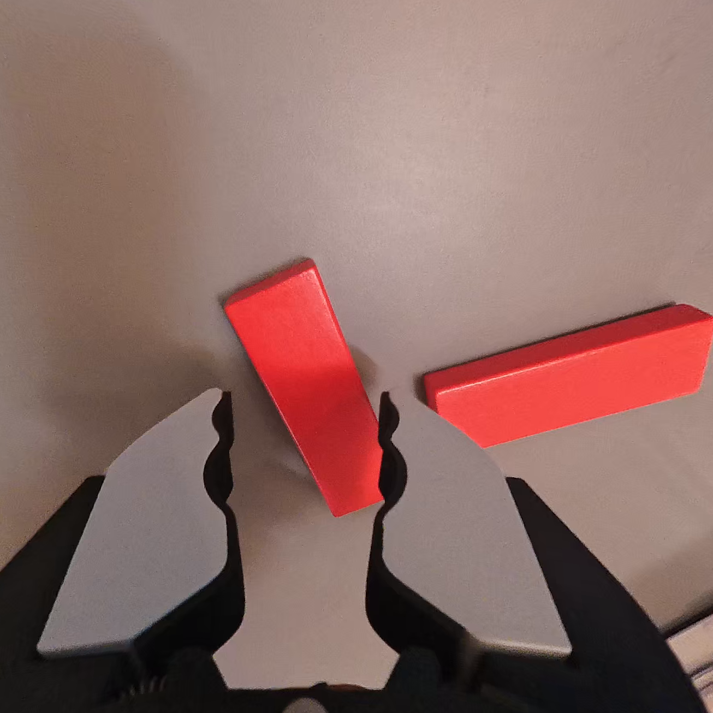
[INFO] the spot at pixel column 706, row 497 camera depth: 21.4 cm
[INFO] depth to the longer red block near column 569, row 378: 15.8 cm
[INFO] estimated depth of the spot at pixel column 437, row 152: 13.9 cm
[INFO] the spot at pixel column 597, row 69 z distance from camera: 14.0 cm
